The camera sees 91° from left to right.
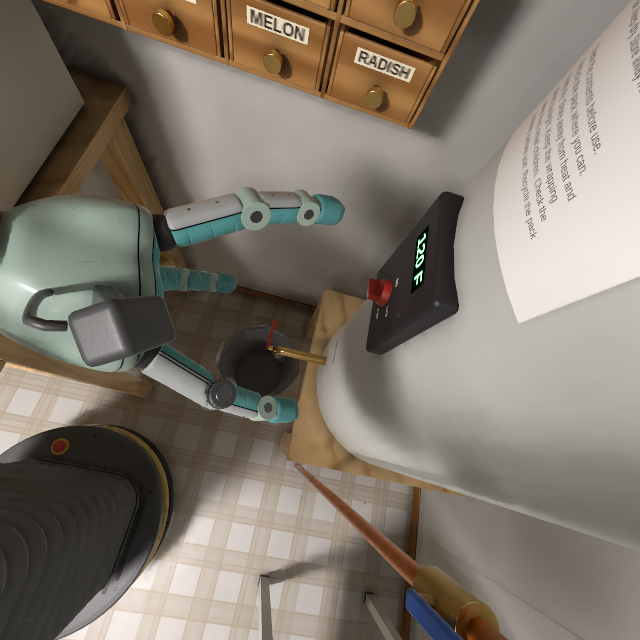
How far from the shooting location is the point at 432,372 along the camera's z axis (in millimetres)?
366

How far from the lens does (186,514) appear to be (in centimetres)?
117.3

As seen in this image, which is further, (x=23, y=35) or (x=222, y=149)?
(x=222, y=149)

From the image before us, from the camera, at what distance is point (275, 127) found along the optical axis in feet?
2.14

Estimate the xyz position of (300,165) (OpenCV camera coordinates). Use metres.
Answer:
(-0.045, -0.360, 0.731)

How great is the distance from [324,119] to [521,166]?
475mm

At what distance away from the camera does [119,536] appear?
2.811 feet

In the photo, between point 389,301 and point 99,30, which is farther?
point 99,30

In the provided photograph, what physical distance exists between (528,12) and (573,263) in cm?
45.0

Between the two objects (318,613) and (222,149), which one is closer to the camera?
(222,149)

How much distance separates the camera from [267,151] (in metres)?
0.71

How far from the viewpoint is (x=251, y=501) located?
4.027ft

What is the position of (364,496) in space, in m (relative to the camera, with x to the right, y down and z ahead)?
(0.186, 0.739, 1.313)

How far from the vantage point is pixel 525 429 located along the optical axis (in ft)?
0.88

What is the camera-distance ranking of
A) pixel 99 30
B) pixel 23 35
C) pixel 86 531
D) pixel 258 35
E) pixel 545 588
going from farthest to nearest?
pixel 545 588, pixel 86 531, pixel 99 30, pixel 23 35, pixel 258 35

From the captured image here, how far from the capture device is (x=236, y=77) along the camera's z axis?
22.59 inches

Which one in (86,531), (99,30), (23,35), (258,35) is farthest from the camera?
(86,531)

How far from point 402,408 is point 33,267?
1.435ft

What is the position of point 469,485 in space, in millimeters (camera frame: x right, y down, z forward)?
(207, 229, 434)

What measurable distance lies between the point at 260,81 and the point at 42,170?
16.21 inches

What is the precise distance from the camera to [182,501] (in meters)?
1.18

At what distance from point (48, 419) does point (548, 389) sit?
1558mm

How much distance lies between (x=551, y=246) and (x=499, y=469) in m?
0.24
